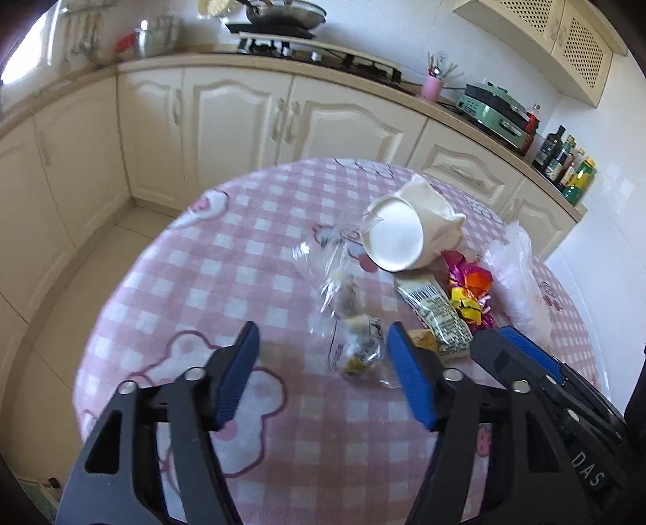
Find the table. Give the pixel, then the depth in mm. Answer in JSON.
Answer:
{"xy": [135, 305], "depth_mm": 114}

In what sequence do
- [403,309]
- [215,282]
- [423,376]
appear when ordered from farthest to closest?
[403,309] > [215,282] > [423,376]

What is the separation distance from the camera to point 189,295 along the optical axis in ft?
0.43

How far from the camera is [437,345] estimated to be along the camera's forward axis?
0.14 meters

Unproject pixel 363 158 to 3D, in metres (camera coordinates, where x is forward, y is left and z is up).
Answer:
(0.727, -0.126, 0.325)

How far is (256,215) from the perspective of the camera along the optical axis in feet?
0.62

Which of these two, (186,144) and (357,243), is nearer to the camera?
(357,243)

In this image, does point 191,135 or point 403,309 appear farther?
point 191,135

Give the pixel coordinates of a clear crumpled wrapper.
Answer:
[355, 355]

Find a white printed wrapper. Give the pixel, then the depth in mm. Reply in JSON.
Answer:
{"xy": [436, 315], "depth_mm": 147}

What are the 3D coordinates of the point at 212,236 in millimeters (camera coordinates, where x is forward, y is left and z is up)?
(163, 78, 19)

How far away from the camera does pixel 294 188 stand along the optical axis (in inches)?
8.85

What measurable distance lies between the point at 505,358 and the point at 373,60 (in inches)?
36.91

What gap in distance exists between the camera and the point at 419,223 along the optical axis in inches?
6.04

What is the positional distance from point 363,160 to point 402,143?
1.498ft

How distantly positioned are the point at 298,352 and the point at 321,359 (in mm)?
13

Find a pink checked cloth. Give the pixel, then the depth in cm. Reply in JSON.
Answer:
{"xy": [202, 291], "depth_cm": 13.5}

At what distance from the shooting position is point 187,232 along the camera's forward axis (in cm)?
15.9

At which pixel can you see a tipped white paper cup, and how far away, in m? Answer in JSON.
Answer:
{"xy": [396, 238], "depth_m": 0.168}

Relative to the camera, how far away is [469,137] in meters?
0.59

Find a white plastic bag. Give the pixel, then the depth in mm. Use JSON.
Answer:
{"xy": [517, 275], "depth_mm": 155}

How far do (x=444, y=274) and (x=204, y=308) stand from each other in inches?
7.24

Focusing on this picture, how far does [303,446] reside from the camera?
3.71 inches
